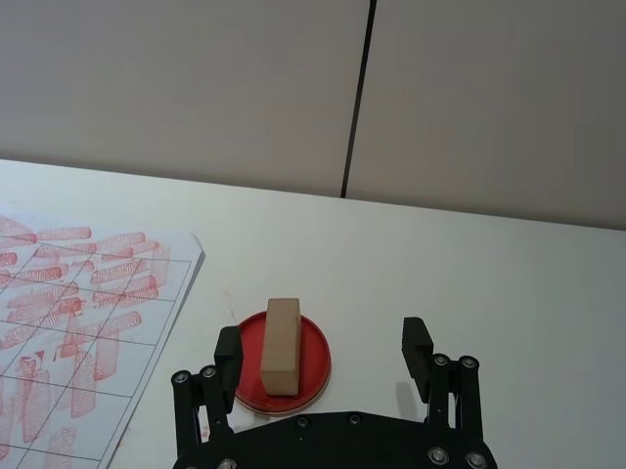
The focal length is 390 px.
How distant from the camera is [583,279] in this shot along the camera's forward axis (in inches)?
12.12

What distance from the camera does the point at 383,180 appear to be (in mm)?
367

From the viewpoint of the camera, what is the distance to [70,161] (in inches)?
15.26

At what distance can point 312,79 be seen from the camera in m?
0.317

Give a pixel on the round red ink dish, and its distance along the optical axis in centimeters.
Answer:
[311, 379], 22.4 centimeters

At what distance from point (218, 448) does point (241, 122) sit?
29.2cm

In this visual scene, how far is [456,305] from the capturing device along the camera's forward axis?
282mm

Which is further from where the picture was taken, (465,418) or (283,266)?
(283,266)

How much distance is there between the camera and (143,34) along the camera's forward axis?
30.7cm

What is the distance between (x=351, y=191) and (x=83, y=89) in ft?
0.854

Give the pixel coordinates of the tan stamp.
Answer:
[281, 344]

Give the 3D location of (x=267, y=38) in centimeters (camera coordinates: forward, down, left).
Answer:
(30.1, -15.4, 3.7)

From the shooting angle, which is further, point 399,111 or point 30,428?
point 399,111

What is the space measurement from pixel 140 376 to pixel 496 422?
0.215 m

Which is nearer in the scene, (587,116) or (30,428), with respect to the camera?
(30,428)

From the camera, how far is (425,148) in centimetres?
34.4

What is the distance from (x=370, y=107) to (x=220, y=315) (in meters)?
0.208

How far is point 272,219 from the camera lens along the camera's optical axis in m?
0.324

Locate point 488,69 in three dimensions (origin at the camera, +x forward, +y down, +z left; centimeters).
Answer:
(30.1, -13.0, -13.7)
